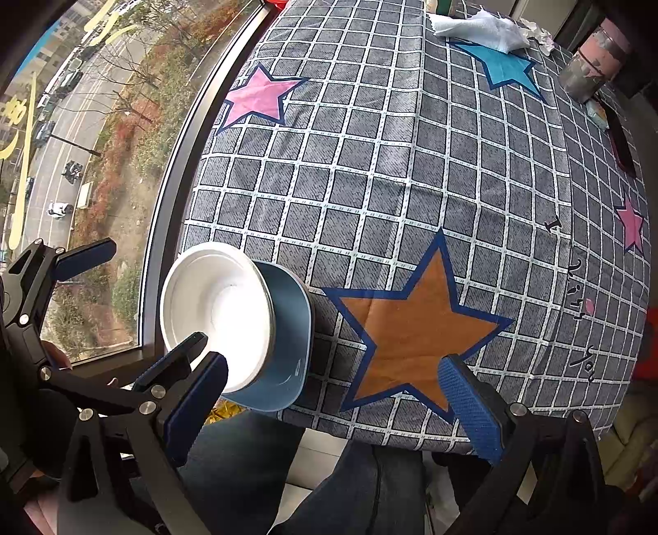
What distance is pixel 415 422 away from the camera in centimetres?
22.8

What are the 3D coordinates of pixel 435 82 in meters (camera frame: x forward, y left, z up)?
(0.221, -0.128, 0.243)

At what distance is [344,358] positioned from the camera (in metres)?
0.241

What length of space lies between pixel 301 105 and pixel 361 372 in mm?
301

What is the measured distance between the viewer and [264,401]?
218 millimetres

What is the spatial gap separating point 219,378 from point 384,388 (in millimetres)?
186

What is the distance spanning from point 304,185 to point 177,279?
15.7 cm

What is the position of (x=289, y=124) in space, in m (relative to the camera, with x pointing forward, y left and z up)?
(0.246, 0.047, 0.176)

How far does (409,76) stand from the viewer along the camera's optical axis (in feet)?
0.741

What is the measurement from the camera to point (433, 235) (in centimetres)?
22.8

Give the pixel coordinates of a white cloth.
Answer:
(485, 29)

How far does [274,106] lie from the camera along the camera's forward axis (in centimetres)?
24.7

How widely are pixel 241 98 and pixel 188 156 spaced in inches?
22.84

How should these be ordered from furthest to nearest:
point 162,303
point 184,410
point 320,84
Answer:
1. point 320,84
2. point 162,303
3. point 184,410

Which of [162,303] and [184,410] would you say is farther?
[162,303]

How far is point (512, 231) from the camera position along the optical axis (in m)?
0.217

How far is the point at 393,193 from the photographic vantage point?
235 millimetres

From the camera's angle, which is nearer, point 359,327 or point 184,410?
point 184,410
